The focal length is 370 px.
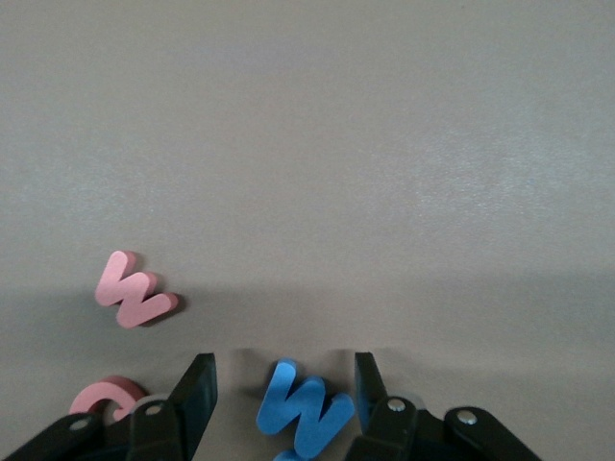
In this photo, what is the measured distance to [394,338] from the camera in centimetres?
16.8

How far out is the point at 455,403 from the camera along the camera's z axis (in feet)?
0.544

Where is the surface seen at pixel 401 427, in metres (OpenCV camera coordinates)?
(0.025, 0.054, 0.101)

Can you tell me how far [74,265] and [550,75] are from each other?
0.788ft

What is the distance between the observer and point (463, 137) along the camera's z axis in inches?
6.73

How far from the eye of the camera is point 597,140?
0.553ft

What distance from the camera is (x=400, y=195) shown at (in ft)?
0.560

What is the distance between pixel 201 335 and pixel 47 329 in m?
0.074

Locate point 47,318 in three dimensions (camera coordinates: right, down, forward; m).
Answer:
(-0.124, 0.041, 0.174)

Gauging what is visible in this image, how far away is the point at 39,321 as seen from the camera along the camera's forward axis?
0.175 meters

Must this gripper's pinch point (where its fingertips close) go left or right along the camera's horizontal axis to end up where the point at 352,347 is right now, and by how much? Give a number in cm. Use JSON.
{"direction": "right", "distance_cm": 3.0}

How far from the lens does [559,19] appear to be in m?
0.172

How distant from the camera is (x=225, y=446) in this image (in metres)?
0.169

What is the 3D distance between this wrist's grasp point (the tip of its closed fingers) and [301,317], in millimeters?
23

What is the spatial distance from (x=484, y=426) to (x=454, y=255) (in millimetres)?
83

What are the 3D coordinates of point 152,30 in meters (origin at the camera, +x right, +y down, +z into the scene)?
(-0.077, -0.098, 0.180)

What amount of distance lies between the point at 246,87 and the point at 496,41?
11.9cm

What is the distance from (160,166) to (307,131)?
0.072 meters

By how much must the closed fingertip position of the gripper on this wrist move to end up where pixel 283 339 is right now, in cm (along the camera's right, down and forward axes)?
(-0.1, -1.0, 0.6)

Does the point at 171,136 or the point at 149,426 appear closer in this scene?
the point at 149,426

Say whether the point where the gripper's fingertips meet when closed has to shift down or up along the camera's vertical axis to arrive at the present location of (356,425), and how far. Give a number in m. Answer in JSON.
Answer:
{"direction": "down", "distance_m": 0.028}

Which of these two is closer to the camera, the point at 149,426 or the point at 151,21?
the point at 149,426

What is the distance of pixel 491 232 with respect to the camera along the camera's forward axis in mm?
168

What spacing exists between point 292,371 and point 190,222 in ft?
0.269
